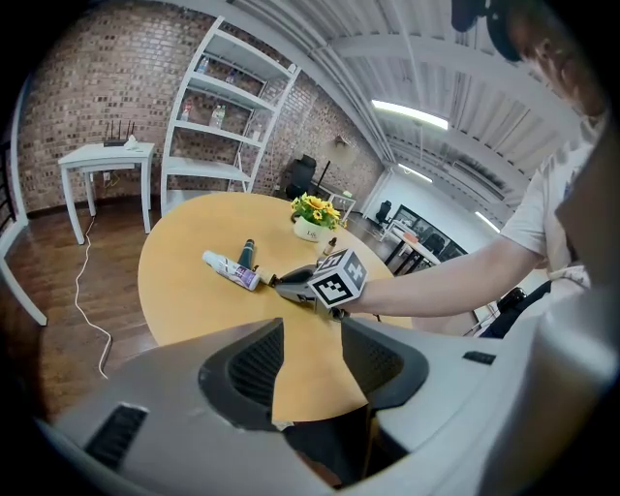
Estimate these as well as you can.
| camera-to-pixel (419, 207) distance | 483.6 cm. |
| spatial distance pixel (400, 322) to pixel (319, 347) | 33.6 cm. |
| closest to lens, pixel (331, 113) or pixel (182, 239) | Pixel (182, 239). |
